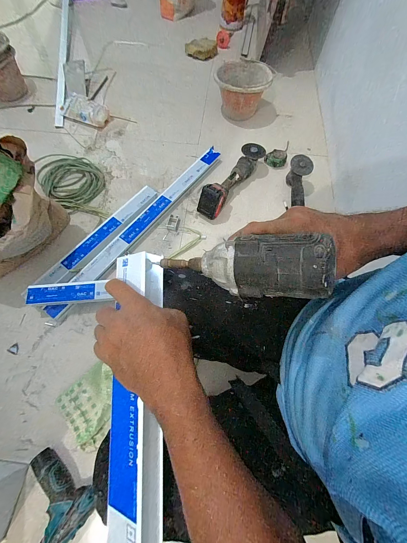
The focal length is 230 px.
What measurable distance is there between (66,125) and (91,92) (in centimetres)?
29.5

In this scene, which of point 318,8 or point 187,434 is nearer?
point 187,434

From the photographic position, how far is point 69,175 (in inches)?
38.31

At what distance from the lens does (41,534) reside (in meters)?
0.530

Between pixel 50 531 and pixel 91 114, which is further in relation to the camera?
pixel 91 114

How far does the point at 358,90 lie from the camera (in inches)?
33.03

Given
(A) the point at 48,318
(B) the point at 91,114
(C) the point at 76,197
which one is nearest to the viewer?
(A) the point at 48,318

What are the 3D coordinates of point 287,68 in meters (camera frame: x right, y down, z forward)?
(0.513, -1.242, 1.424)

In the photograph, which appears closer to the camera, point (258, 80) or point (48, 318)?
point (48, 318)

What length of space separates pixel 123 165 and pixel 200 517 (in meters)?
1.129

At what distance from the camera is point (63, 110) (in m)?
1.131

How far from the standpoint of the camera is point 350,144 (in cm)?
90.9

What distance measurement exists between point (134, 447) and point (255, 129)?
4.337 feet

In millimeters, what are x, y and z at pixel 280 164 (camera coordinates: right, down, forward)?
(343, -480, 1044)

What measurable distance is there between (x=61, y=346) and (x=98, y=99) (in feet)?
3.868

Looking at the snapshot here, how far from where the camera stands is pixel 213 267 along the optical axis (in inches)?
9.54

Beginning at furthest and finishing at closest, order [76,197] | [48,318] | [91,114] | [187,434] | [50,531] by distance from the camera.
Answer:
[91,114], [76,197], [48,318], [50,531], [187,434]

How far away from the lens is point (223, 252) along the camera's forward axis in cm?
23.2

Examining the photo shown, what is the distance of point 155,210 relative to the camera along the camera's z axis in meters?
0.898

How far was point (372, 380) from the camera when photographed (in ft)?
0.575

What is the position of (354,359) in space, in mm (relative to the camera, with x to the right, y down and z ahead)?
(149, 87, 230)

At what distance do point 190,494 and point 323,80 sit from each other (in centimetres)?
150.2

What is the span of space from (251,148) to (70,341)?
0.974m
